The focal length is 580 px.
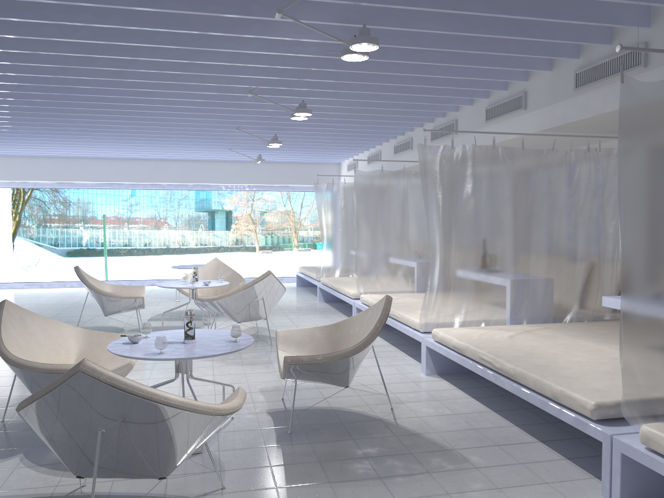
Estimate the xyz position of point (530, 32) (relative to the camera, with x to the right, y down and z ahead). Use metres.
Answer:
(1.32, -1.44, 3.82)

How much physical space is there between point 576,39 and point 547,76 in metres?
0.81

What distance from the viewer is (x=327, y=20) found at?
3.52 metres

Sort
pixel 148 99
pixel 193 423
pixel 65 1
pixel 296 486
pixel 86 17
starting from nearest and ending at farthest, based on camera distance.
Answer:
1. pixel 193 423
2. pixel 296 486
3. pixel 65 1
4. pixel 86 17
5. pixel 148 99

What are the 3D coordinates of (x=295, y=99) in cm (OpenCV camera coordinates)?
(-38, -155, 595)

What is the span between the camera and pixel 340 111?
642cm

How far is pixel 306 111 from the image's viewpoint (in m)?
5.28

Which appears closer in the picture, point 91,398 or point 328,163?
point 91,398

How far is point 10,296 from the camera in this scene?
9.71 m

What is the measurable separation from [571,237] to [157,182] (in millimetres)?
8258

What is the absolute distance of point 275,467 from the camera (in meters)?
2.88

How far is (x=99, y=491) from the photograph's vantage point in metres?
2.63

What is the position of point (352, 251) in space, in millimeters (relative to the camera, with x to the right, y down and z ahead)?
(323, 36, 9096)

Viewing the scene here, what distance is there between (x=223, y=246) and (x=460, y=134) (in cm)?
797

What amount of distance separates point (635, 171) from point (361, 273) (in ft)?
14.8

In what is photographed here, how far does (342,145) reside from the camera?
30.5 feet

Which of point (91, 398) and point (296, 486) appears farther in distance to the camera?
point (296, 486)

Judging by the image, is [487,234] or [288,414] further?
[487,234]

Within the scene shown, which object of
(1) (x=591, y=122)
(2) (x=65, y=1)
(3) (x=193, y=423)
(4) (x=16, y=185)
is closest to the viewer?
(3) (x=193, y=423)

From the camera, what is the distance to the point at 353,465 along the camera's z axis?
291cm

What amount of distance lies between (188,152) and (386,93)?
18.4 feet

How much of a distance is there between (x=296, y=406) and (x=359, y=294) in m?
3.02

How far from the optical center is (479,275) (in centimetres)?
474
